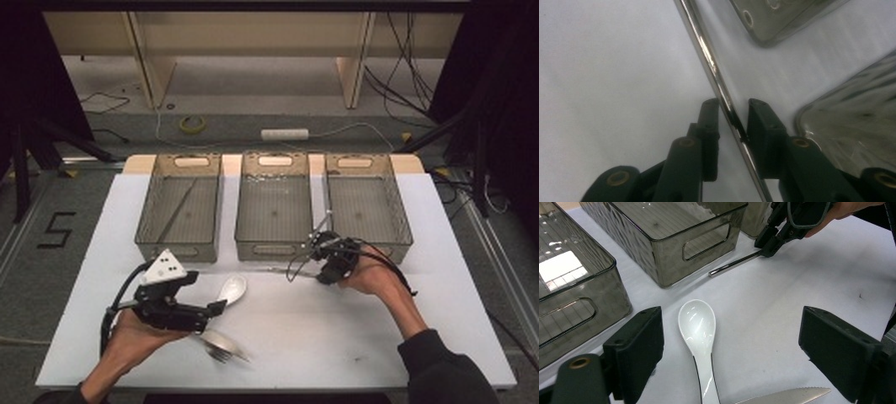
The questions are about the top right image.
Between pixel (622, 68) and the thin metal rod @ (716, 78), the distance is 0.055 m.
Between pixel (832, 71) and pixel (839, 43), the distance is 0.017 m.
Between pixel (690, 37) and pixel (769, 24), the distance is 0.047 m.
